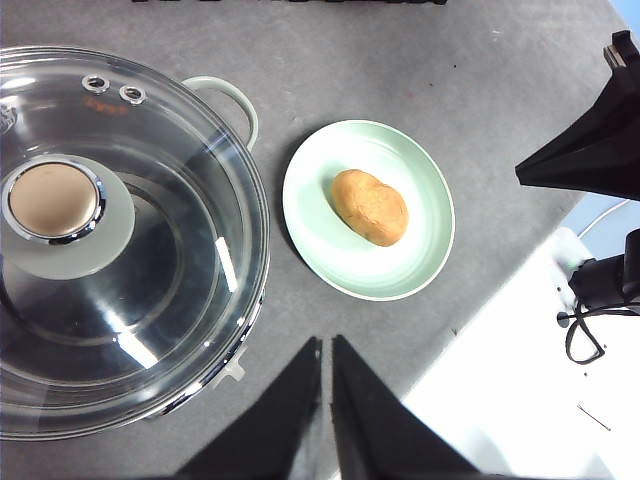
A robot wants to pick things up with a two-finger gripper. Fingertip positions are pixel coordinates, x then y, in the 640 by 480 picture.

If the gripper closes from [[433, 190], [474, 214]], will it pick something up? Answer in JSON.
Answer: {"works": false, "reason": "off_balance"}

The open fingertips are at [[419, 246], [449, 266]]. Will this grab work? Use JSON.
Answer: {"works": true}

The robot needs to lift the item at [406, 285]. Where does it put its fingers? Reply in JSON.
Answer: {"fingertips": [[420, 214], [463, 239]]}

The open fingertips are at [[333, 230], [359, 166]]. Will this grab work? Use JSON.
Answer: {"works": true}

